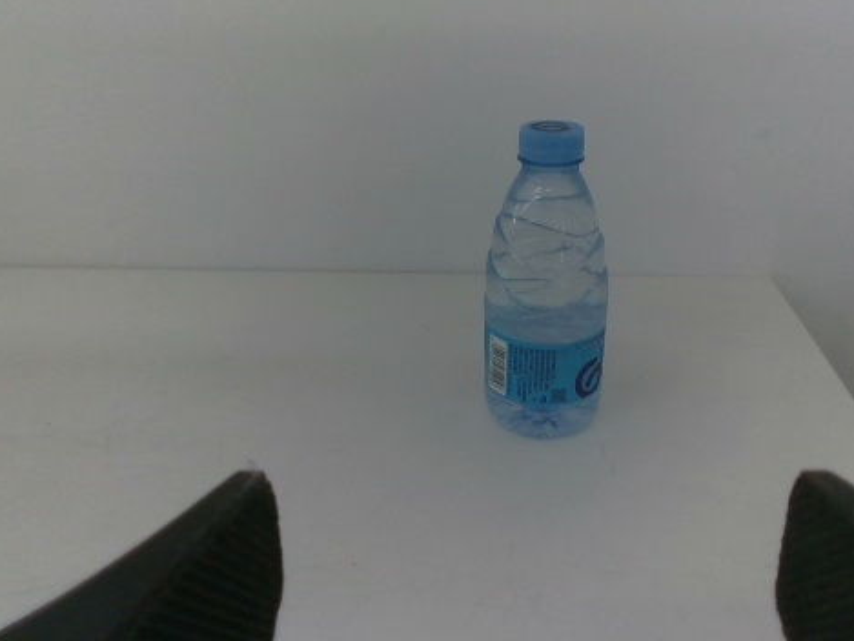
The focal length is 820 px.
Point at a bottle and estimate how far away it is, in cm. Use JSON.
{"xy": [547, 288], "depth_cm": 41.0}
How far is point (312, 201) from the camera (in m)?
0.630
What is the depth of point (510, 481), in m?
0.416
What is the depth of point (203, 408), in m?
0.463
